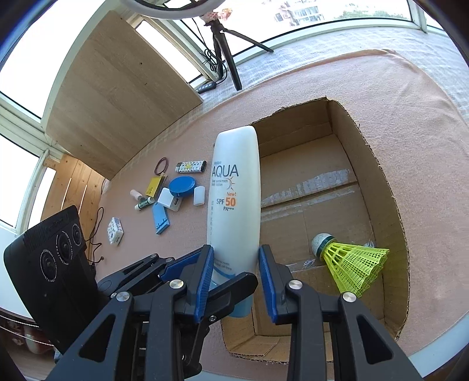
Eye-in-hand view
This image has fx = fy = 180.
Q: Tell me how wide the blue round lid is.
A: Roughly 4.9 centimetres.
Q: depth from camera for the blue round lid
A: The camera is 30.8 centimetres from the blue round lid.
